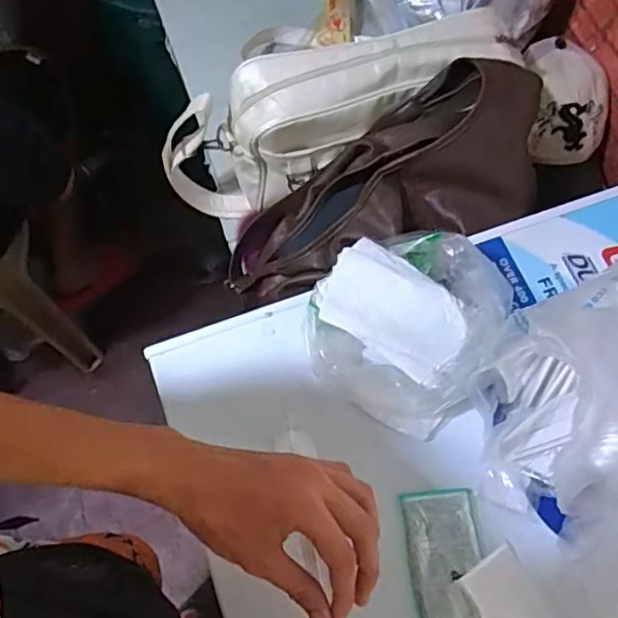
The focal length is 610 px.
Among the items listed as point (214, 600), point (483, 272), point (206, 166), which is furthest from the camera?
point (214, 600)

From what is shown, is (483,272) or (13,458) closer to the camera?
(13,458)

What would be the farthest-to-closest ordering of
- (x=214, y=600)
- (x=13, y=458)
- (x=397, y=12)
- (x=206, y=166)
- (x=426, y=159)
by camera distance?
(x=214, y=600), (x=206, y=166), (x=397, y=12), (x=426, y=159), (x=13, y=458)

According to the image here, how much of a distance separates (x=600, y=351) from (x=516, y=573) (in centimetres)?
19.1

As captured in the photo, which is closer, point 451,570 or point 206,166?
point 451,570

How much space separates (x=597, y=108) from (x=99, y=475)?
2.298 ft

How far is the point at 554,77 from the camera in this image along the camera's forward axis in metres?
0.723

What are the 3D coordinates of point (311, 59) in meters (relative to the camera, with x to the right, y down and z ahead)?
(0.002, -0.252, 0.615)

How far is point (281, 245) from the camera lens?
68.0cm

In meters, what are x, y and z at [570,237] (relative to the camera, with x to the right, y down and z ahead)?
(0.259, -0.071, 0.603)

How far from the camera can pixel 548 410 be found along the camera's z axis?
0.475 meters

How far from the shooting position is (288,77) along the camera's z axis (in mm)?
618

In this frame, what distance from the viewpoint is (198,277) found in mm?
1493

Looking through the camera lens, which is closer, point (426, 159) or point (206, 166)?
point (426, 159)

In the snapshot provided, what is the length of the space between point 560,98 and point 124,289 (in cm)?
109.4

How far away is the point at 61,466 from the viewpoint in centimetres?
37.8

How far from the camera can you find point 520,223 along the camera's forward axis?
1.999 feet

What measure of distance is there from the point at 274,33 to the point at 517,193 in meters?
0.448

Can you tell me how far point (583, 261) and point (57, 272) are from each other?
123.1 cm

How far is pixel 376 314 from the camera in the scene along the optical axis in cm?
53.0

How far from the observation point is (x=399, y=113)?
0.640 meters

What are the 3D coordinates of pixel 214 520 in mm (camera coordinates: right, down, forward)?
(-59, 131, 378)

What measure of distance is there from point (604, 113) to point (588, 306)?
0.402 metres
